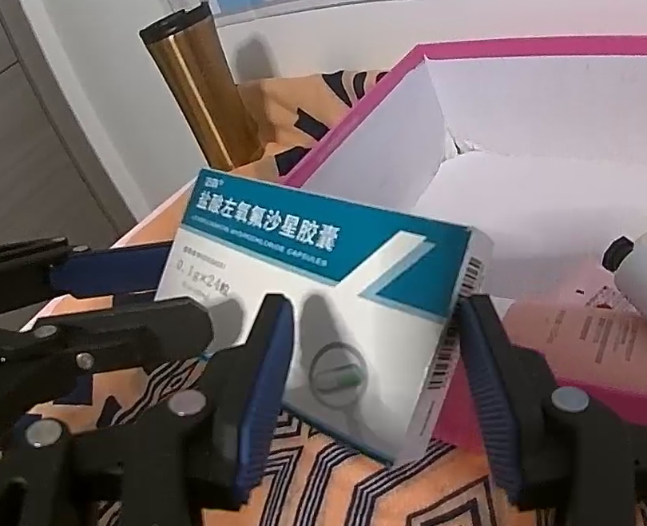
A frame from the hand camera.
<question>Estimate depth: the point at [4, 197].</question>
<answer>1211 mm.</answer>
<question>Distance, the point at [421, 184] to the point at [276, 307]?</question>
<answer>291 mm.</answer>
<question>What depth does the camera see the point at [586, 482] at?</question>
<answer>58 mm.</answer>
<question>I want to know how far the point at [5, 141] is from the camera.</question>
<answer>1170 mm.</answer>
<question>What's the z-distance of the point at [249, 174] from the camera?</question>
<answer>531 mm.</answer>
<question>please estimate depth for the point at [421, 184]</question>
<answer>382 mm.</answer>
